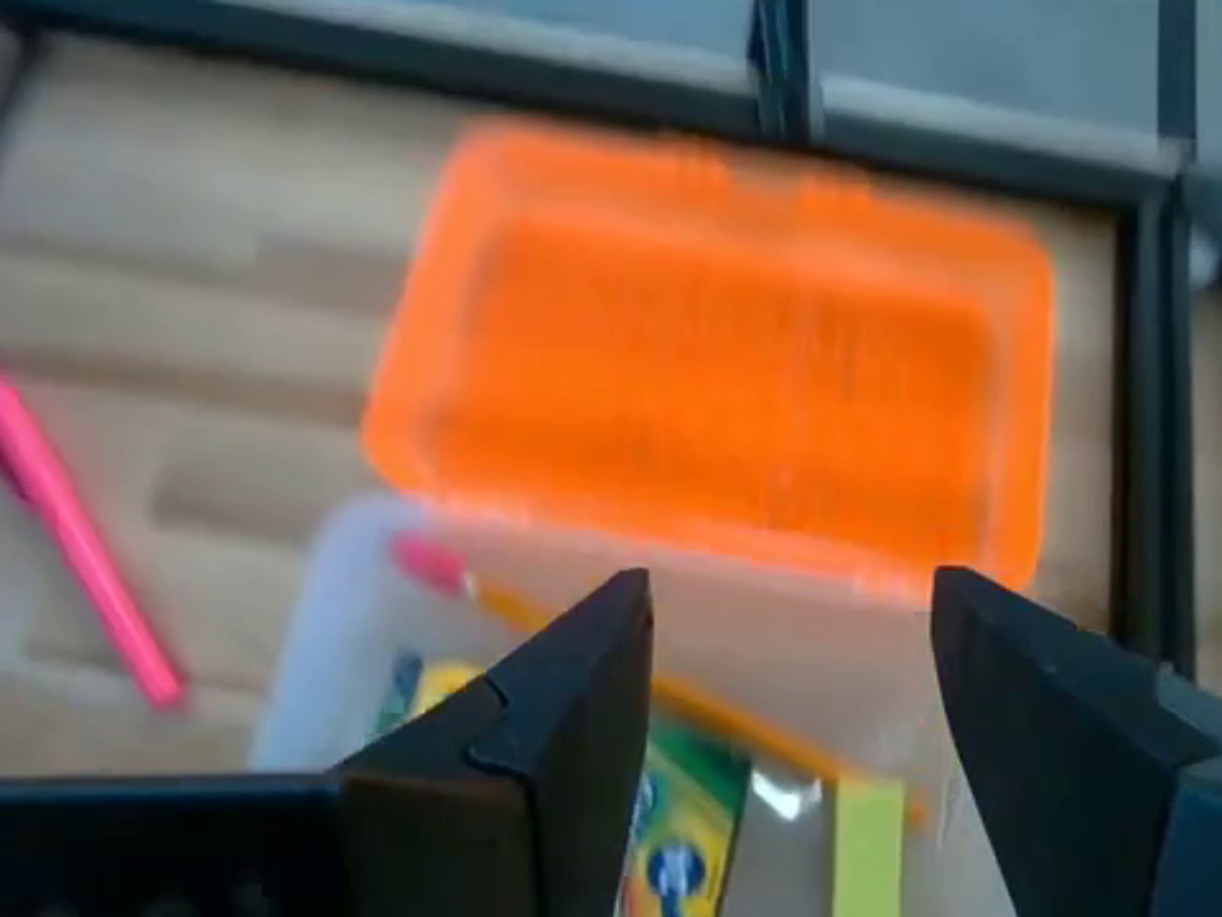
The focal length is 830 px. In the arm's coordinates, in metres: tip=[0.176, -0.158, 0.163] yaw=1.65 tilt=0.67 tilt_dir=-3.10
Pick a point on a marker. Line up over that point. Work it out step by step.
Marker: pixel (16, 447)
Going straight down, the gripper lands at: (743, 681)
Error right in the image ≈ -0.245 m
Error up in the image ≈ 0.072 m
Image right, in the arm's axes = (cos(yaw), sin(yaw)) = (cos(1.65), sin(1.65)) = (-0.079, 0.997)
Image up, in the arm's axes = (-sin(yaw), cos(yaw)) = (-0.997, -0.079)
Move = error right × image right + error up × image up = -0.245 × (-0.079, 0.997) + 0.072 × (-0.997, -0.079) = (-0.052, -0.250) m
Goal = tip + move = (0.176, -0.158) + (-0.052, -0.250) = (0.124, -0.408) m
Distance to move = √((-0.052)² + (-0.250)²) = 0.255 m
Lined up before moving (within 0.02 m)? 0.255 ≥ 0.02, so no
